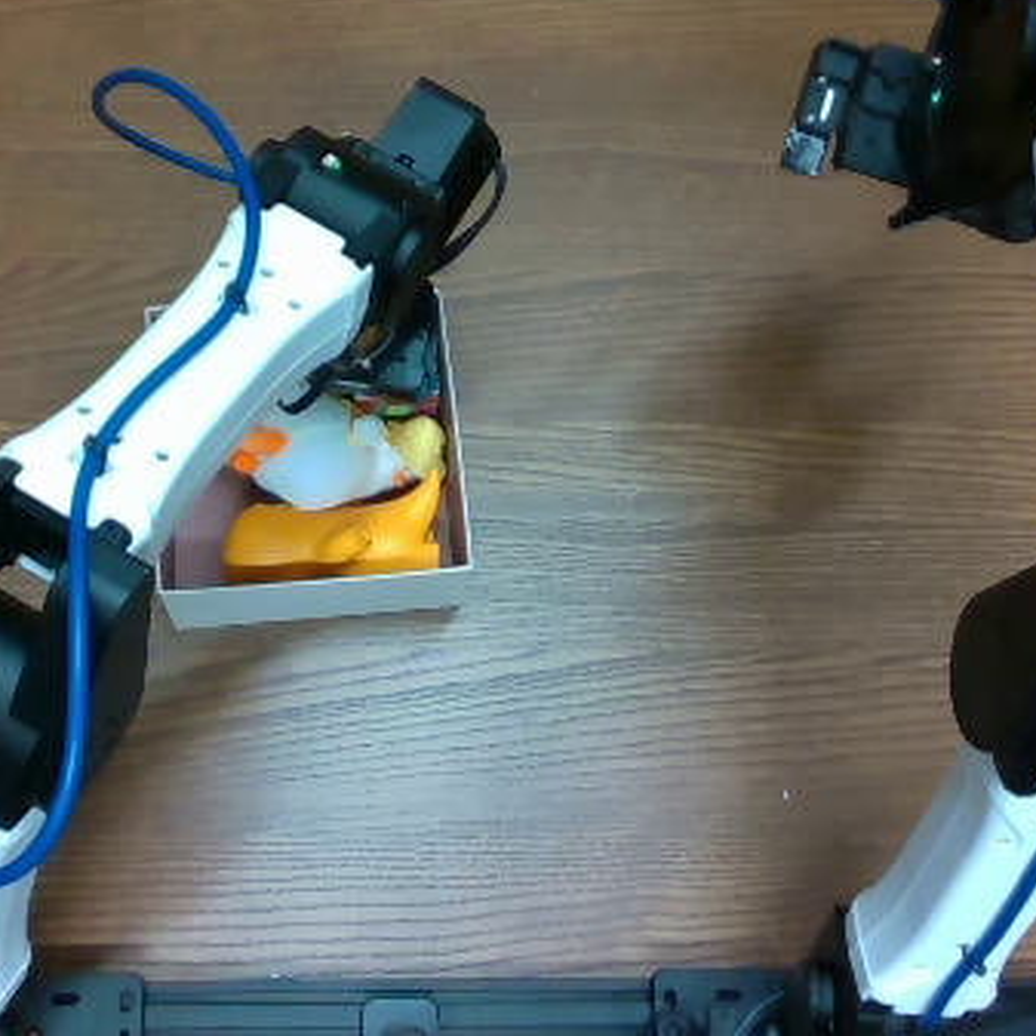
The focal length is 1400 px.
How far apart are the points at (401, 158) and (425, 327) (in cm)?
13.6
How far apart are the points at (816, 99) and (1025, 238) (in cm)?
13.4
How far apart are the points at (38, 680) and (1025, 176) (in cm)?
54.9
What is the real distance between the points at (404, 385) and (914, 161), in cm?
28.6
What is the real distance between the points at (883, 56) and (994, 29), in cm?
13.8
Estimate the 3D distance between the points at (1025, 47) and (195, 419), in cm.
35.0
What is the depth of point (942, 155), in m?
0.675
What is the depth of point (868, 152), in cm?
70.6
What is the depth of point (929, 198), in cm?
71.9
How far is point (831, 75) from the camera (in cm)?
72.5
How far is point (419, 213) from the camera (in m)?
0.607
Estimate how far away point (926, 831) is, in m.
0.639
